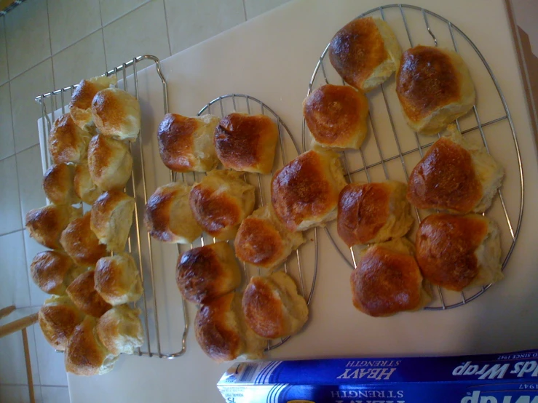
Operator: how far between the pale bread roll at pixel <459, 250> and the bread roll at pixel <455, 177>
Robot: 2.6 in
Operator: Give the 3D distance separating the rectangular wire cooling rack at pixel <132, 190> and the round wire cooling rack at pixel <413, 146>.
Robot: About 16.2 in, straight-line.
Operator: Who's farther from the camera here, the bread roll at pixel <455, 177> or the rectangular wire cooling rack at pixel <132, 190>?
Robot: That would be the rectangular wire cooling rack.
Operator: Let me know the depth of pixel <260, 87>.
Robot: That's 24.3 in.
Operator: What is the distance between pixel <394, 231> and pixel <36, 201>, measured point to point?
Robot: It's about 31.2 in.
Operator: Which has the lower depth value, the pale bread roll at pixel <459, 250> or pixel <113, 35>?
Robot: Closer: the pale bread roll at pixel <459, 250>
Operator: Judging from the image, how far is pixel <113, 35> from pixel <260, 87>?
Robot: approx 18.2 in
Operator: How far back from the lens is pixel <36, 201>?
Robot: Approximately 40.8 in.
